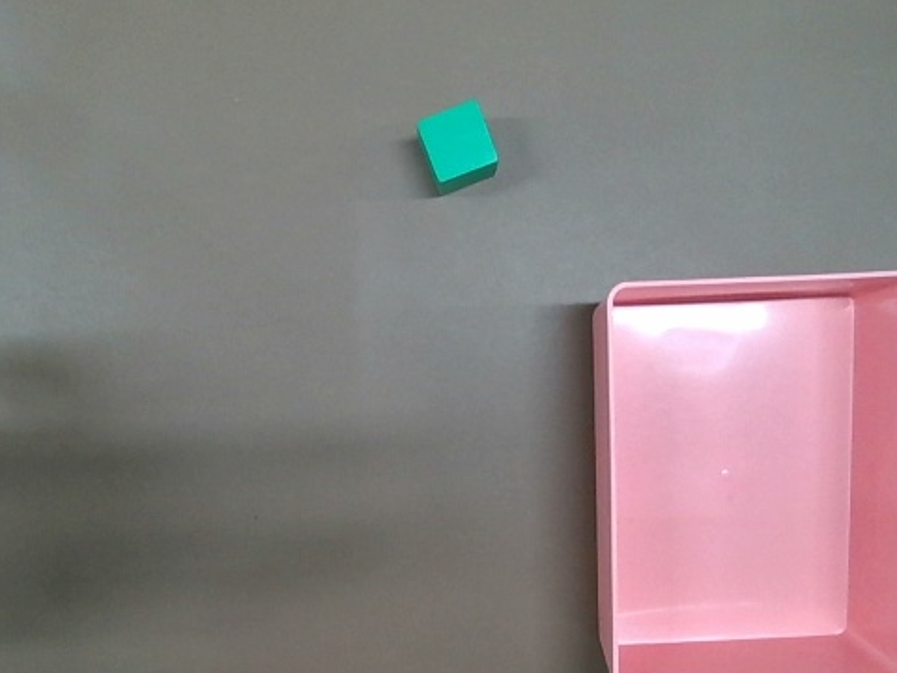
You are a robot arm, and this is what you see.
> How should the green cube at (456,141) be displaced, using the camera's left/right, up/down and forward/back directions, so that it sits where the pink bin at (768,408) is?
right: 26.7 centimetres, down: 19.9 centimetres, forward: 7.1 centimetres
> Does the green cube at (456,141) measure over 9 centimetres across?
no
